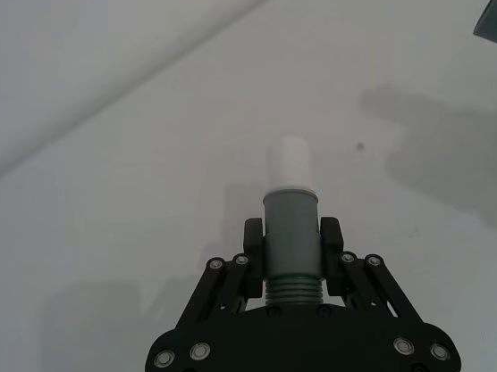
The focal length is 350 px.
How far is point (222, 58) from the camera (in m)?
0.24
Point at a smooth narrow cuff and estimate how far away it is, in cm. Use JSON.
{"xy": [290, 220], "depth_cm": 15.1}
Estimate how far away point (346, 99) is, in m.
0.23
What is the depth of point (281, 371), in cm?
9.1
